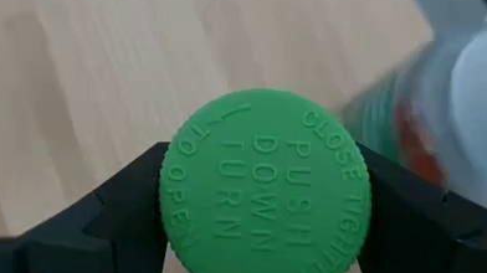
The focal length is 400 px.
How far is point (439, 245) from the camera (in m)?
0.062
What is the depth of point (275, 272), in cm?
7.6
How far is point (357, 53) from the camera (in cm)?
20.7
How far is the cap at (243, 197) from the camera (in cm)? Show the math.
Actual size ≈ 4.0 cm
Opposite edges: (160, 197), (369, 197)
Size in pixels = 369 - 160 = 209 px
Distance from the camera = focal length * actual size / size in pixels = 400 * 4.0 / 209 = 7.7 cm
